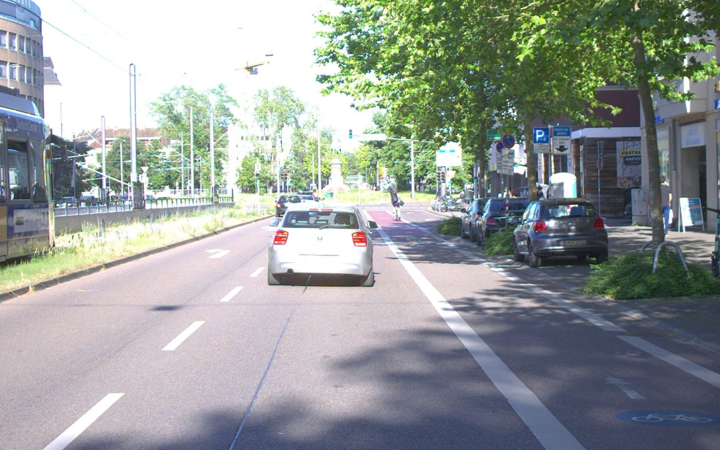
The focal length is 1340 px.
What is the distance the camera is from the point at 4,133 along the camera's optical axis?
23.1 m

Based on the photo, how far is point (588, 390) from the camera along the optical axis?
1124 centimetres

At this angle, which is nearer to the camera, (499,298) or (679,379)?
(679,379)

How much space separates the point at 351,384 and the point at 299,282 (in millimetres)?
10741

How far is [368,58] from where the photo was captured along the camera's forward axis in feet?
120

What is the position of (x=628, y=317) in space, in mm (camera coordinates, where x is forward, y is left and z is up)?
(18526, -3701, -1273)

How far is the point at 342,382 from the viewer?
460 inches

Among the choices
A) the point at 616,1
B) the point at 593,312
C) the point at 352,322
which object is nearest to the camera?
the point at 352,322

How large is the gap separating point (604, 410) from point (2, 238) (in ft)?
48.6

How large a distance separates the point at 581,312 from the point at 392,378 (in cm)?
773

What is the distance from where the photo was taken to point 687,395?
1105cm

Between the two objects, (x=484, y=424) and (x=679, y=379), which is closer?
(x=484, y=424)

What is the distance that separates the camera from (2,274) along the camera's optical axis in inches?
842

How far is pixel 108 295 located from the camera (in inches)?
828

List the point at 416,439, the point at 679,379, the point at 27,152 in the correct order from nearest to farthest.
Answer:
1. the point at 416,439
2. the point at 679,379
3. the point at 27,152

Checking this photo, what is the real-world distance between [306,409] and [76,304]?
977 cm

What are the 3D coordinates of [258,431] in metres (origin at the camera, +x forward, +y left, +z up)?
(9.02, 0.69, -1.38)

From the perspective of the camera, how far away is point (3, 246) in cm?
2263

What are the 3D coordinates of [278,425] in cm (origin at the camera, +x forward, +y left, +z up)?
(932, 57, -139)

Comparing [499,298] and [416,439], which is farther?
[499,298]

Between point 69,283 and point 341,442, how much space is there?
1417cm

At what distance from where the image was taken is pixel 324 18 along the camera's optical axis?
3395cm

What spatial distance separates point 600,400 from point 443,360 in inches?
112
